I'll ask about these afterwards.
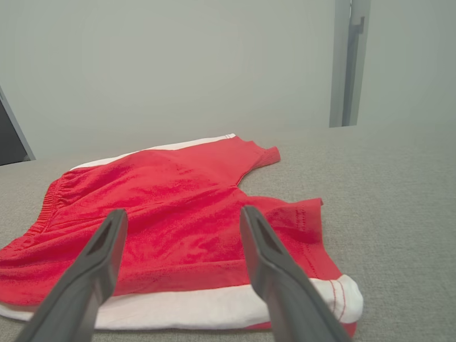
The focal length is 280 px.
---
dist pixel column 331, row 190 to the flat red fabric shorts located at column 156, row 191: 19 centimeters.
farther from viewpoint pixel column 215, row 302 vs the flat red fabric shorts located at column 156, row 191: The flat red fabric shorts located at column 156, row 191.
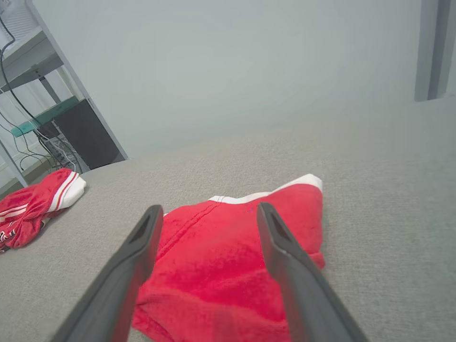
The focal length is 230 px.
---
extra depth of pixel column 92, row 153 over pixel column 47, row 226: 109 centimeters.
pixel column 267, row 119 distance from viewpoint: 71 centimeters.
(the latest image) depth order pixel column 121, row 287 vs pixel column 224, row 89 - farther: Pixel column 224, row 89.
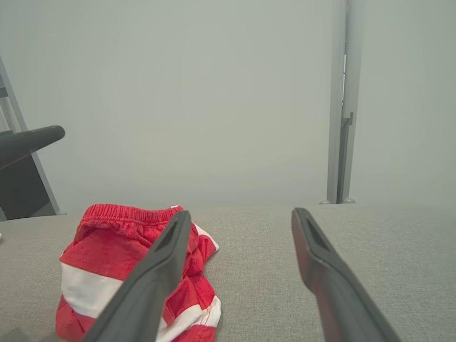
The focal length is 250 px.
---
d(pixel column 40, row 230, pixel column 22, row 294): 22 centimeters.
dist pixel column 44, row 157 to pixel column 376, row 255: 97 centimeters.
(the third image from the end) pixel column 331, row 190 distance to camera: 31 centimeters.
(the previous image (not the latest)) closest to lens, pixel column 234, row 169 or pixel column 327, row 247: Pixel column 327, row 247.
